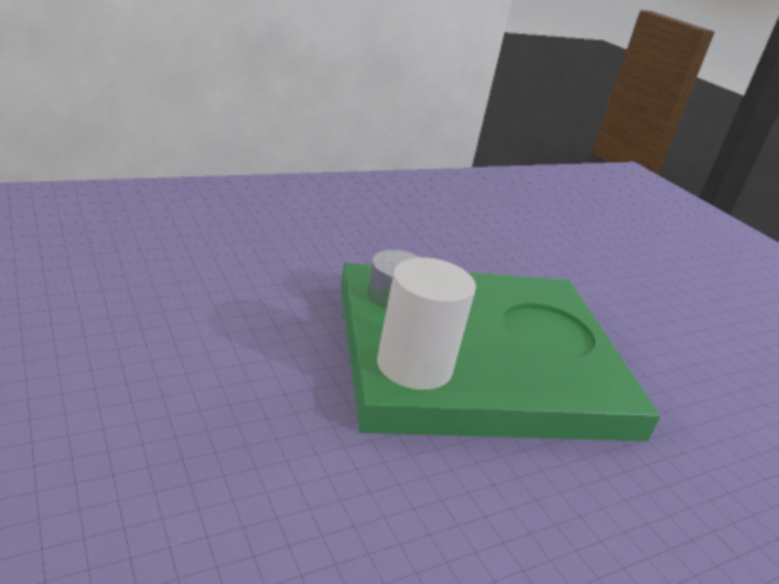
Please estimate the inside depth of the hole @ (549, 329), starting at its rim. 0.3 cm.
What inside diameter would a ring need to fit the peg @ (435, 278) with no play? 3.5 cm.
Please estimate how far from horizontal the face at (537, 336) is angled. 0°.
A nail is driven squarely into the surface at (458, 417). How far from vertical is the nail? 90°.
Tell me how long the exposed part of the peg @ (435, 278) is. 4.6 cm.
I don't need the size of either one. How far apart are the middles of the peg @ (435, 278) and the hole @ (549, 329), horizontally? 8.6 cm.
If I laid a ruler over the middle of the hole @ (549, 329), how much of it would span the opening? 4.9 cm.
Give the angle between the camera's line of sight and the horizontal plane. 31°.
